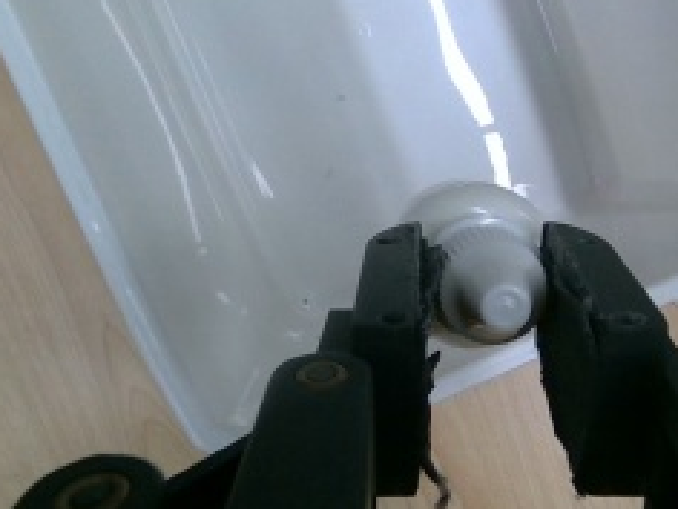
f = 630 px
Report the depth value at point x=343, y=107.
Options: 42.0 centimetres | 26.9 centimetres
26.9 centimetres

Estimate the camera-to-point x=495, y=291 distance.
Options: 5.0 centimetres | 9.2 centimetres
9.2 centimetres

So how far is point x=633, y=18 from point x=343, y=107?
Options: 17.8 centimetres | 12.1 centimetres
12.1 centimetres

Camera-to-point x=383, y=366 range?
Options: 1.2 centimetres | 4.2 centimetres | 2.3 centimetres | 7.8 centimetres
7.8 centimetres

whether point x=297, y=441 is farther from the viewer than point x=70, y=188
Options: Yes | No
No

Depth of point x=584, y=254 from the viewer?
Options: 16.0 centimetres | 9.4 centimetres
9.4 centimetres

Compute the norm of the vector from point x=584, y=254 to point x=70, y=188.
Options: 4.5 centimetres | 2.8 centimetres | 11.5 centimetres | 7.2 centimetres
11.5 centimetres

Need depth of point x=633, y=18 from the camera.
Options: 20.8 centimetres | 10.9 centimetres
20.8 centimetres

